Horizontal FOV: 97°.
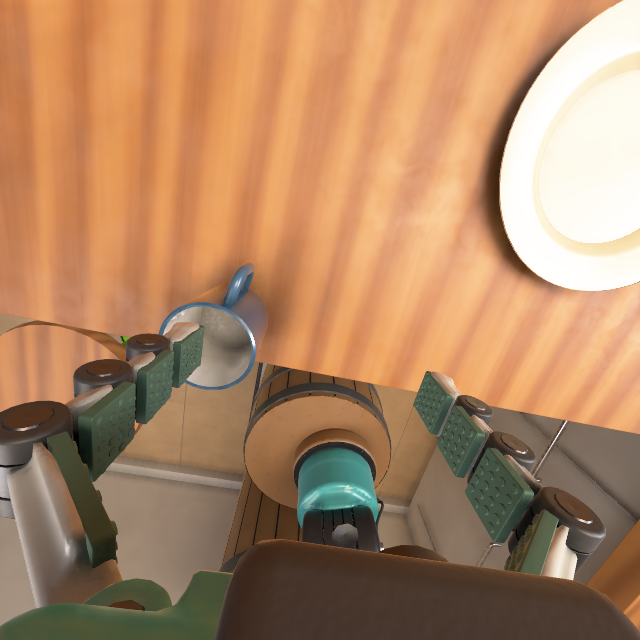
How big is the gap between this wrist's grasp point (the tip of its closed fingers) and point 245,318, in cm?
13.4

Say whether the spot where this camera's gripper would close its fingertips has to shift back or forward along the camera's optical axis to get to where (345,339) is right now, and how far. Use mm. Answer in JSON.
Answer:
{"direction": "forward", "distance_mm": 217}

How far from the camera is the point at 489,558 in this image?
3.484ft

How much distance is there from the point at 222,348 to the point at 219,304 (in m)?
0.115

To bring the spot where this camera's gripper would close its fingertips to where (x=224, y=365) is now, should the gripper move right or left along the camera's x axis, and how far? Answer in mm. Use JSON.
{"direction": "left", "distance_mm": 104}

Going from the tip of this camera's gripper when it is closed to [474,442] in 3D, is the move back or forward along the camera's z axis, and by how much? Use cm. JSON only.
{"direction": "back", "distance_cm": 4.2}

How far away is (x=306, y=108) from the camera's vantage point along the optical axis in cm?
28.2

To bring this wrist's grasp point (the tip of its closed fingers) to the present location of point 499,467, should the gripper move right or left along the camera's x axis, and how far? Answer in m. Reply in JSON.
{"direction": "right", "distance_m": 0.061}

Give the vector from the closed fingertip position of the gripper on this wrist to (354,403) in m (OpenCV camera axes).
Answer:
(0.081, 0.164, 0.487)

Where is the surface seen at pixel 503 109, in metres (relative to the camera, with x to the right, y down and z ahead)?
(0.187, -0.215, 0.286)

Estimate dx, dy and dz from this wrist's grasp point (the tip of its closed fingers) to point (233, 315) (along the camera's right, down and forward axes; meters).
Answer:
(-0.074, -0.029, 0.103)

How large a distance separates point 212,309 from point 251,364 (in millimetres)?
114

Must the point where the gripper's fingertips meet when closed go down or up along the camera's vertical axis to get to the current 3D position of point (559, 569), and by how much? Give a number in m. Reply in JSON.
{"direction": "down", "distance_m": 0.035}

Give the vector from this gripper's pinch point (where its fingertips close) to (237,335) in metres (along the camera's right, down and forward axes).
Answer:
(-0.101, -0.005, 0.206)

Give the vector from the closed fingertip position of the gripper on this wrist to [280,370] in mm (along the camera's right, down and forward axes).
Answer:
(-105, 113, 617)

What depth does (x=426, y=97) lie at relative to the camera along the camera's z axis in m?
0.281

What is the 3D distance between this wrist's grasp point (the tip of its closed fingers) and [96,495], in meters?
0.102

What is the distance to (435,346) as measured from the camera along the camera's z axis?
0.370m

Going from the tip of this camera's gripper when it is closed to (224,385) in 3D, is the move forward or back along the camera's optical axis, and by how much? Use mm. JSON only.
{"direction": "forward", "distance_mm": 127}

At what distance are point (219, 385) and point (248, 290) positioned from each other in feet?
0.371
